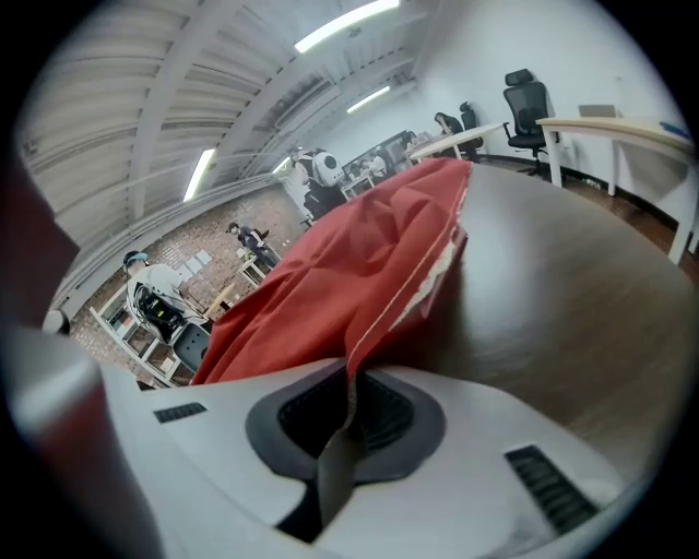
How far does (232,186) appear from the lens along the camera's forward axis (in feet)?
11.16

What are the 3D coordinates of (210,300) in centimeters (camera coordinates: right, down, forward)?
(-279.1, 48.7, 269.5)

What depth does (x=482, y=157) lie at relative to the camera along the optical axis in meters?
2.27

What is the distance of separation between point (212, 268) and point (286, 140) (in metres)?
3.61

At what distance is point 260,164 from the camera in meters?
3.74

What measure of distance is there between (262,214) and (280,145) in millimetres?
2024

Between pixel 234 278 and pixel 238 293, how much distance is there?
33.7 centimetres

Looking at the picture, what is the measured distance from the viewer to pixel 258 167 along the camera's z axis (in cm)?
378.0

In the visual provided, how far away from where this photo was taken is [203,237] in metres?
2.84

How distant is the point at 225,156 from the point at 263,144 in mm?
1119

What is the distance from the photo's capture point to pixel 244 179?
12.091 ft

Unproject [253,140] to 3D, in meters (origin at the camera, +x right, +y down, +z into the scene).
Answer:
(-2.159, -3.063, 2.754)

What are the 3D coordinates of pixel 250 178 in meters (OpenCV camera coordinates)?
(-2.817, -2.780, 3.854)

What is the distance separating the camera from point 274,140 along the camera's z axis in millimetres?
3121

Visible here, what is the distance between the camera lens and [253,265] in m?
3.27

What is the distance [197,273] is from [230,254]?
90.4 cm

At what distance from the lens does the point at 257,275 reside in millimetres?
3694
